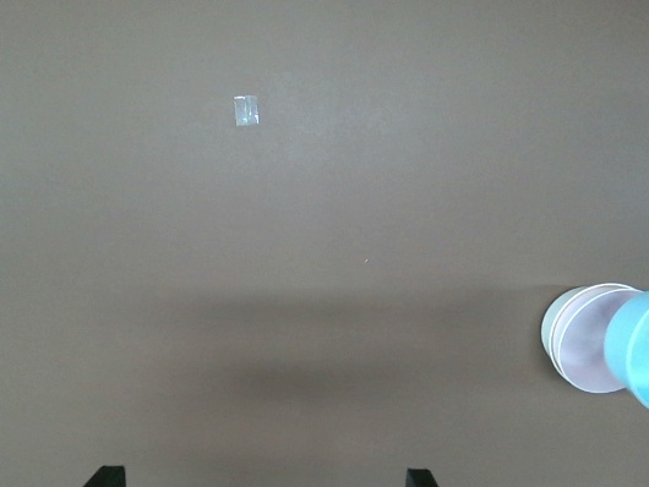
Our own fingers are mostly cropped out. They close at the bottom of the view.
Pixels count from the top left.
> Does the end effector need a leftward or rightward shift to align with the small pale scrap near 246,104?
left
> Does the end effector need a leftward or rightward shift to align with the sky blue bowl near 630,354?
right
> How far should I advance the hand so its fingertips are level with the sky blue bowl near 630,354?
0.221 m
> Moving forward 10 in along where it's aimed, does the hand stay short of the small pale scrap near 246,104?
yes
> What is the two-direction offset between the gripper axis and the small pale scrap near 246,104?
left by 0.045 m, up by 0.240 m
